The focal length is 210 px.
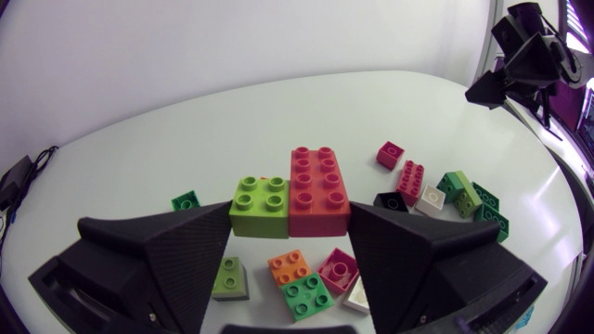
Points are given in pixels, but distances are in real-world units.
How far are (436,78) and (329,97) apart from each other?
0.554 meters

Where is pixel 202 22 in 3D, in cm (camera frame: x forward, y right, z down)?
(37.7, -18.7, -28.5)

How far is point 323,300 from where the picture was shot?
0.417 ft

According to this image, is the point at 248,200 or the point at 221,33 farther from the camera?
the point at 221,33

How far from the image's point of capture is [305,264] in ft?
0.550

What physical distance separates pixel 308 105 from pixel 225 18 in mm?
276

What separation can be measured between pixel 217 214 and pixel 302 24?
518 mm

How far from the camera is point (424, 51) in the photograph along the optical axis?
0.667 m

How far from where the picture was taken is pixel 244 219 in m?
0.111

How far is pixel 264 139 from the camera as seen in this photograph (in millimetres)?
335

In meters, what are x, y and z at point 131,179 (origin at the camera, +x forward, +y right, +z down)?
(0.264, -0.246, 0.044)

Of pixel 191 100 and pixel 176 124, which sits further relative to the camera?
pixel 191 100

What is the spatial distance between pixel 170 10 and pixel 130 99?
23.4cm

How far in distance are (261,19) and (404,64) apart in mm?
570

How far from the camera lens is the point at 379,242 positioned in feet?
0.242

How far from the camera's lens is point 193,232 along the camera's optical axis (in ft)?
0.234

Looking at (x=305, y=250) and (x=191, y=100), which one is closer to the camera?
(x=305, y=250)

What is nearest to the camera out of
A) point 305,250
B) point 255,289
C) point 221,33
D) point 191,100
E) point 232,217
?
point 232,217

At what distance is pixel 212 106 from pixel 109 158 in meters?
0.247

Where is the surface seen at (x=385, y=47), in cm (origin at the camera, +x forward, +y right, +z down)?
(60.1, 33.5, -35.3)

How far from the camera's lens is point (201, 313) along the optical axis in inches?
2.63

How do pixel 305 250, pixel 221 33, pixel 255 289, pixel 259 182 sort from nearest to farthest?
pixel 259 182 < pixel 255 289 < pixel 305 250 < pixel 221 33

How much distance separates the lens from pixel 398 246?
0.197ft
